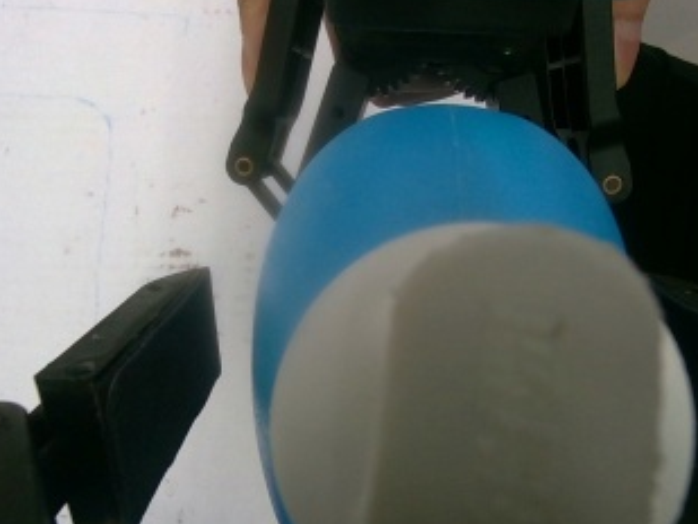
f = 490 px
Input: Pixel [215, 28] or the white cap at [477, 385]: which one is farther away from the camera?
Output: Pixel [215, 28] lies farther out.
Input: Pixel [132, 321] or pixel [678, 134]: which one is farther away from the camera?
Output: Pixel [678, 134] lies farther out.
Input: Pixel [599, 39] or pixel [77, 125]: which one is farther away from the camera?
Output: Pixel [77, 125] lies farther out.
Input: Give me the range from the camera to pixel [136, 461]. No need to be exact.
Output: Roughly 3in.
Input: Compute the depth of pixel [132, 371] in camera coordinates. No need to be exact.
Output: Depth: 3in.
